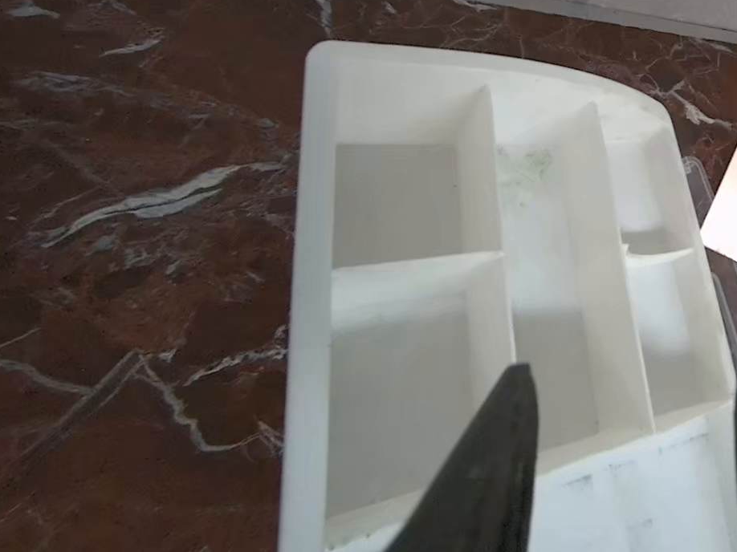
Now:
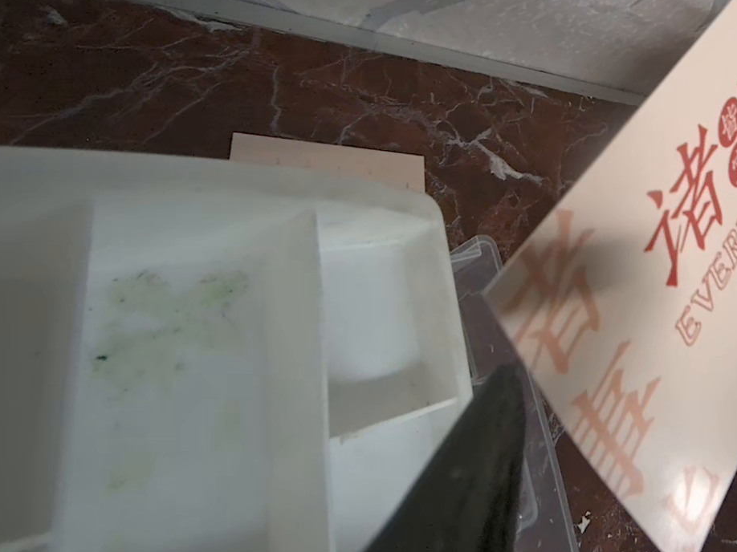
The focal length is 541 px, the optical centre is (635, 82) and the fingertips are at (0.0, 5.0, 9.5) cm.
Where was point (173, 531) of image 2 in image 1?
[534, 301]
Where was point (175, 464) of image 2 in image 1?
[529, 263]
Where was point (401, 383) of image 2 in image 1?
[652, 237]
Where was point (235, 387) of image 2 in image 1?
[554, 224]
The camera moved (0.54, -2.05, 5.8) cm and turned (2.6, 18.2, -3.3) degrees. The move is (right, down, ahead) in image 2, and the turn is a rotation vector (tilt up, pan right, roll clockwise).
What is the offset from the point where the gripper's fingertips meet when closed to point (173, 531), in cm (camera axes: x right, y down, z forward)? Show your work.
In image 1: (534, 301)
Lens distortion: small
With the camera's turn undone = (534, 301) rotated by (-2.6, -18.2, 3.3) degrees = (317, 348)
Shift in y = 348 − 531 = -183 px
Pixels from centre = 348 − 82 = 266 px
Depth = (focal length × move down − pixels from centre × move ahead) ÷ shift = (541 × (-2.05) − 266 × 5.8) ÷ (-183) = (-1109.05 − 1542.8) ÷ (-183) = -2651.85 ÷ (-183) = 14.5 cm
Right of the camera ≈ -12.4 cm
Down from the camera ≈ 11.3 cm
From the fingertips = (right, down, depth) − fingertips = (-12.4, 11.3, 14.5) − (0.0, 5.0, 9.5) = (-12.4, 6.3, 5.0) cm
Between the fingers? no
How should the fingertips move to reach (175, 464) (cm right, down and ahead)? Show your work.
In image 1: (529, 263)
Lens distortion: small
With the camera's turn undone = (529, 263) rotated by (-2.6, -18.2, 3.3) degrees = (314, 304)
Shift in y = 304 − 464 = -160 px
Pixels from centre = 304 − 82 = 222 px
Depth = (focal length × move down − pixels from centre × move ahead) ÷ shift = (541 × (-2.05) − 222 × 5.8) ÷ (-160) = (-1109.05 − 1287.6) ÷ (-160) = -2396.65 ÷ (-160) = 15.0 cm
Right of the camera ≈ -12.8 cm
Down from the camera ≈ 9.9 cm
From the fingertips = (right, down, depth) − fingertips = (-12.8, 9.9, 15.0) − (0.0, 5.0, 9.5) = (-12.8, 4.9, 5.5) cm
Between the fingers? no
